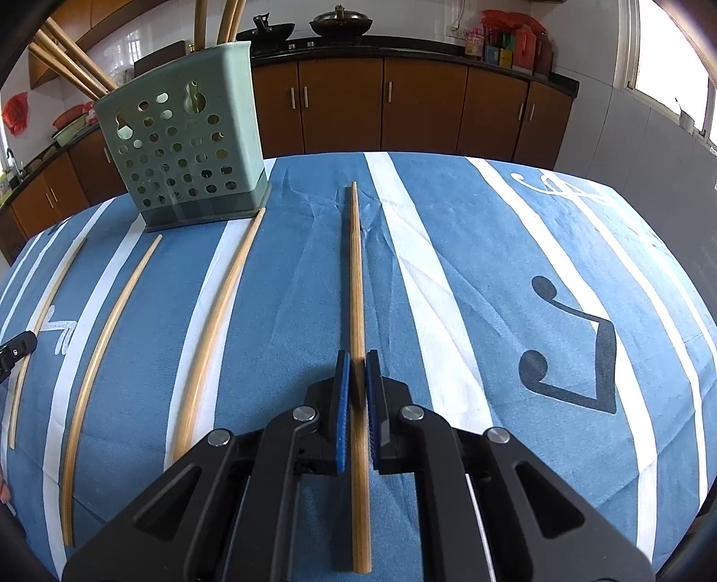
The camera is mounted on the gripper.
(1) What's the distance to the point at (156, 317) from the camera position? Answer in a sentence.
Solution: The distance from the camera to the point at (156, 317) is 14.6 cm.
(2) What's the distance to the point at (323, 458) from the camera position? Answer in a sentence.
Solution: The distance from the camera to the point at (323, 458) is 6.3 cm.
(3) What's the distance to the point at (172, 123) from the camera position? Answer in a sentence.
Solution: The distance from the camera to the point at (172, 123) is 13.8 cm.
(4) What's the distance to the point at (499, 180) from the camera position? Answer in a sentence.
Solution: The distance from the camera to the point at (499, 180) is 27.0 cm.
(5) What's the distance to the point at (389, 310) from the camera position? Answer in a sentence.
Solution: The distance from the camera to the point at (389, 310) is 15.2 cm.
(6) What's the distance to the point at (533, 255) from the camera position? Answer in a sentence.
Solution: The distance from the camera to the point at (533, 255) is 18.7 cm.
